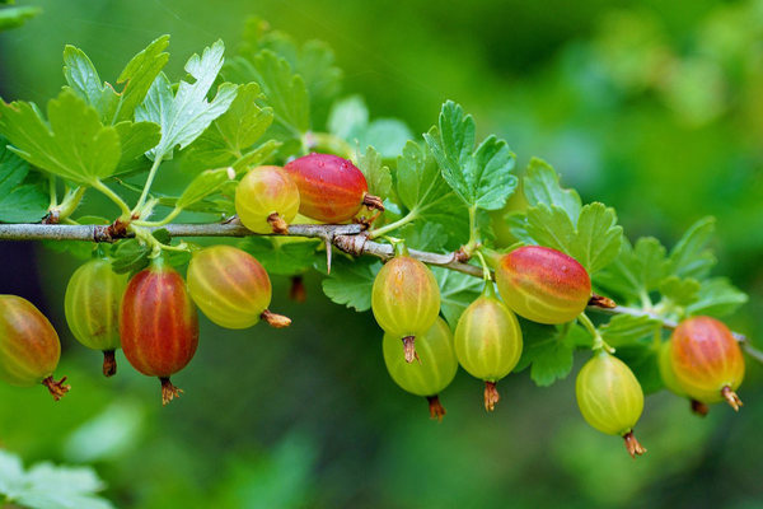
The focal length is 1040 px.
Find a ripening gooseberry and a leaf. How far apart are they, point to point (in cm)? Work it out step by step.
Ripening gooseberry: at (159, 325), depth ~ 18.5 cm
Leaf: at (187, 102), depth ~ 19.6 cm
Gap across the image ~ 4.1 cm
Depth gap = 19.6 - 18.5 = 1.1 cm
Total distance = sqrt(gap across the image**2 + depth gap**2) = sqrt(4.1**2 + 1.1**2) = 4.2 cm
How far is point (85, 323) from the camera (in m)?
0.19
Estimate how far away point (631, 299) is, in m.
0.24
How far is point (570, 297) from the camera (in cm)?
19.2
